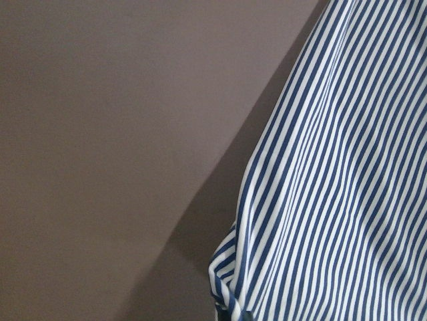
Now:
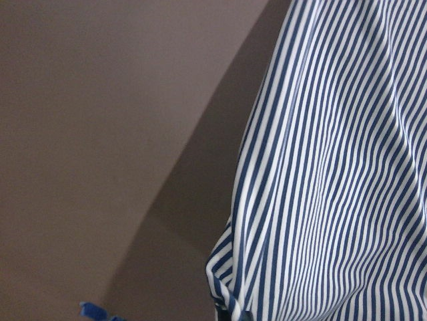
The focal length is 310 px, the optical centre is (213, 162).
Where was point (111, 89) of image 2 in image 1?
[120, 128]
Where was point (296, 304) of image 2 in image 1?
out of view
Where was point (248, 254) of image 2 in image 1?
moved
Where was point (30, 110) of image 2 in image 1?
[33, 150]
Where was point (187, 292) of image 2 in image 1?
out of view
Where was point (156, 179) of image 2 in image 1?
[166, 227]
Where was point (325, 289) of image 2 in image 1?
out of view
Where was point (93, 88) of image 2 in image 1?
[101, 127]
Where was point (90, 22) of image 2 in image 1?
[100, 56]
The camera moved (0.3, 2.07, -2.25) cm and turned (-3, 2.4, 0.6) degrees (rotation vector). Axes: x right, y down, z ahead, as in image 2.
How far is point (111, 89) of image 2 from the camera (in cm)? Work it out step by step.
Match in image 1: (120, 128)
Lens distortion: small
Corrected for the turn = (120, 128) rotated by (3, -2.4, -0.6) degrees = (104, 112)
Shift in y = 112 - 89 = 23 px
Pixels from centre = 112 - 162 = -50 px
Depth = (focal length * move down - pixels from centre * move ahead) / shift = (310 * 2.07 - (-50) * (-2.25)) / 23 = (641.7 - 112.5) / 23 = 529.2 / 23 = 23.0 cm
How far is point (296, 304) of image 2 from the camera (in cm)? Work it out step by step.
Match in image 1: out of view, so can't triangulate
Estimated depth: about 21.3 cm
